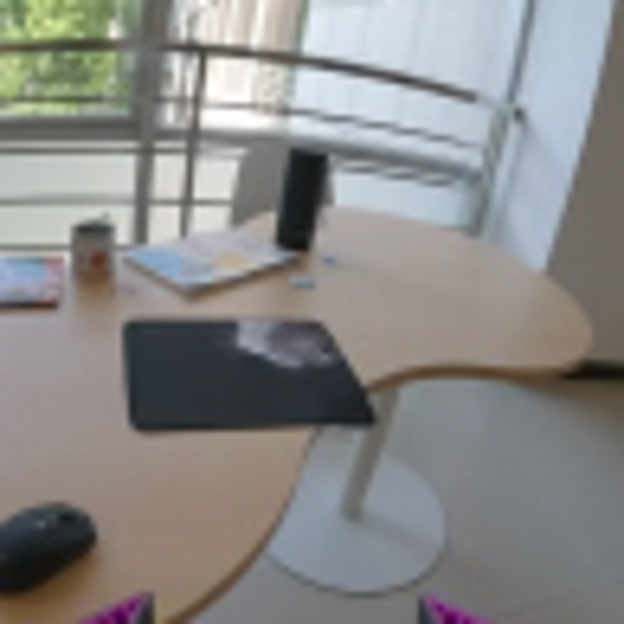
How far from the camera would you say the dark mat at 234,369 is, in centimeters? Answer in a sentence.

The dark mat at 234,369 sits 71.8 centimeters from the camera.

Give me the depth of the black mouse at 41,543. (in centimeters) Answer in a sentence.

Measured from the camera, the black mouse at 41,543 is 38.3 centimeters away.

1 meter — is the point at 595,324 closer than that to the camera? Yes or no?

no

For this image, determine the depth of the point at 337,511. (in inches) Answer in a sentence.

Along the camera's viewing axis, the point at 337,511 is 59.4 inches out.

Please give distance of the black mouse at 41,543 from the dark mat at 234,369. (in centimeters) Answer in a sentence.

The dark mat at 234,369 lies at a distance from the black mouse at 41,543 of about 36.9 centimeters.

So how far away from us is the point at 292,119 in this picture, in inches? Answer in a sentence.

The distance from the camera to the point at 292,119 is 89.3 inches.

